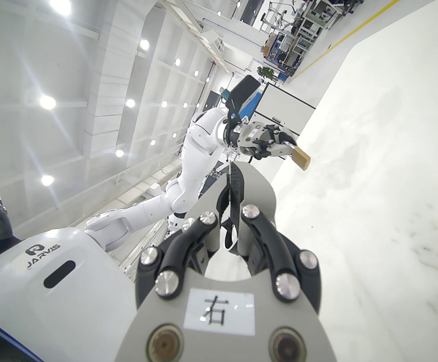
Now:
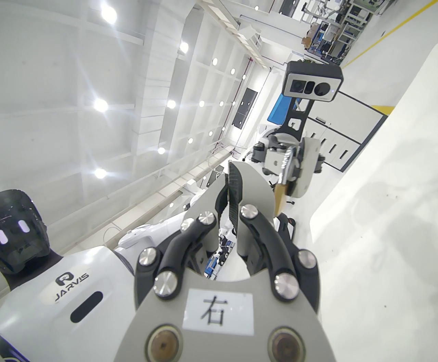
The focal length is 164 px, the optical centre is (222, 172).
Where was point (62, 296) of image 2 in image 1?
[34, 264]
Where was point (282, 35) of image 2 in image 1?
[240, 43]
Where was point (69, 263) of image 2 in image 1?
[37, 238]
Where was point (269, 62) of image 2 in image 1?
[232, 67]
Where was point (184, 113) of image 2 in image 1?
[145, 113]
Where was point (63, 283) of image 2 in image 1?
[33, 253]
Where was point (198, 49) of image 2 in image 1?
[160, 48]
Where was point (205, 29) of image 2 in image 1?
[166, 29]
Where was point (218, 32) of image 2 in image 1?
[181, 32]
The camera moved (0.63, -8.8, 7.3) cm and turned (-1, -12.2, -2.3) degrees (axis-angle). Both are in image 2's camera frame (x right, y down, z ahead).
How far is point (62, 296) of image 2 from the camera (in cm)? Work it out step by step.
Match in image 1: (34, 264)
Lens distortion: too large to triangulate
Depth ≈ 29.1 cm
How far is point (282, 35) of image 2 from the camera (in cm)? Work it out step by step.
Match in image 1: (240, 43)
Lens distortion: too large to triangulate
Depth ≈ 510.9 cm
